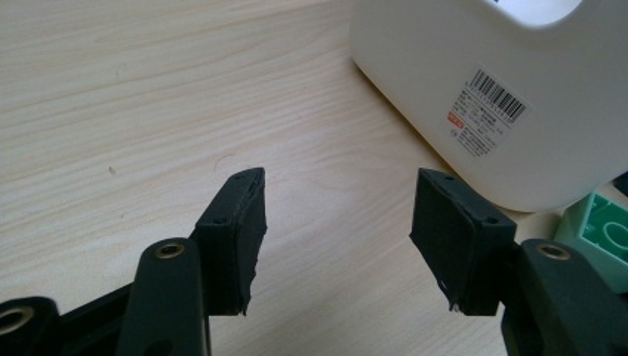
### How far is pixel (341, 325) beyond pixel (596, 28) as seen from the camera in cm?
It's 4.0 cm farther away.

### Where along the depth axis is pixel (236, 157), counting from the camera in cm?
Roughly 17.7 cm.

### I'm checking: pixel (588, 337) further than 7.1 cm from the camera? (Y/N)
N

